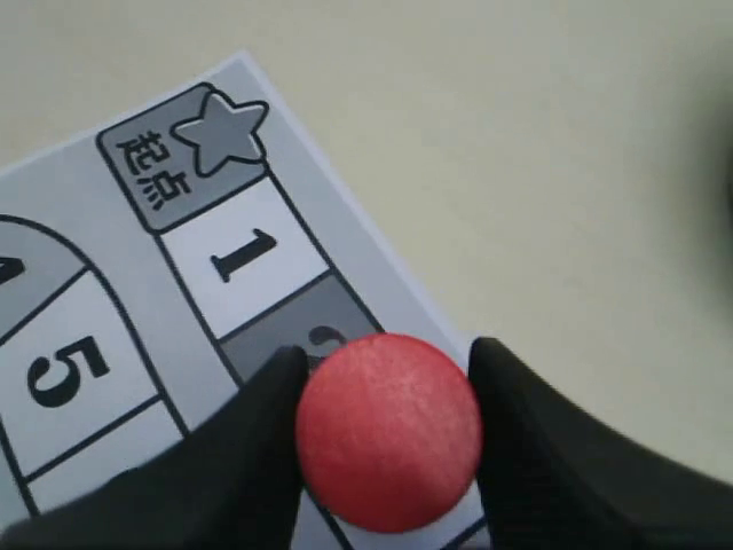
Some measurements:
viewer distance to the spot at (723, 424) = 0.179 m
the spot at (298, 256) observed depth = 0.197 m
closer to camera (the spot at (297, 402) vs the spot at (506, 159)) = the spot at (297, 402)
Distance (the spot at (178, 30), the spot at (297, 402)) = 0.192 m
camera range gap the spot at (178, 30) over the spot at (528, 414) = 0.154 m
